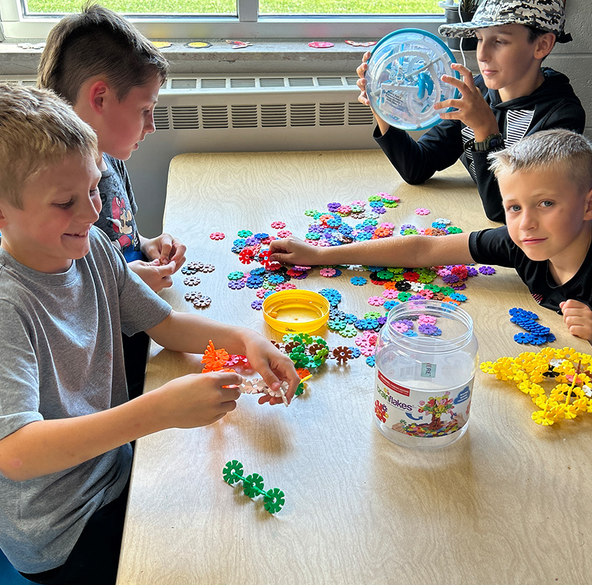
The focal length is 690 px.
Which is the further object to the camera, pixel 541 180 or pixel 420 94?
pixel 420 94

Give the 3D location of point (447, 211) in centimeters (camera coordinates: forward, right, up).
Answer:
(182, 41, 22)

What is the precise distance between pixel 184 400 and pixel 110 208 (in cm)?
74

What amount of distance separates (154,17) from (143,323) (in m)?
1.76

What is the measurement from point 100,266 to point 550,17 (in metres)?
1.41

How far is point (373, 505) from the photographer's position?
0.92 meters

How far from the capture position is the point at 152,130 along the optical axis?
5.15 feet

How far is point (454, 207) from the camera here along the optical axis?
72.9 inches

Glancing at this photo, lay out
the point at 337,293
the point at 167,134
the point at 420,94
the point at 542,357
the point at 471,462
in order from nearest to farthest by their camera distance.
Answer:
the point at 471,462 < the point at 542,357 < the point at 337,293 < the point at 420,94 < the point at 167,134

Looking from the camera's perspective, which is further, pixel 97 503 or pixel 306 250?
pixel 306 250

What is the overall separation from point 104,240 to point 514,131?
1224mm

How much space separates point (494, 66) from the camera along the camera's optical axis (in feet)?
6.25

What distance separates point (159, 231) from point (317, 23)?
3.29 ft

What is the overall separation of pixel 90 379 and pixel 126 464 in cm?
16

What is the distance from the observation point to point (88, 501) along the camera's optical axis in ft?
3.58

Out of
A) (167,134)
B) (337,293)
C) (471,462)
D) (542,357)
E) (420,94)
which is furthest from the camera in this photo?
(167,134)

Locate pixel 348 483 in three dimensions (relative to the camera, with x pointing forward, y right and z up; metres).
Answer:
(0.96, 0.07, -0.26)

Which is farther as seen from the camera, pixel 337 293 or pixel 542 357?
pixel 337 293

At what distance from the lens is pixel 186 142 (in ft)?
7.72

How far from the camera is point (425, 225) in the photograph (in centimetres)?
173

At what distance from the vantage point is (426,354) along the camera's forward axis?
109cm

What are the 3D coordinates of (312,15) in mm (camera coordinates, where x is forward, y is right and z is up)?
(2667, 63, 1086)

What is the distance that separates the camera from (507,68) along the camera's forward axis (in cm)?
189
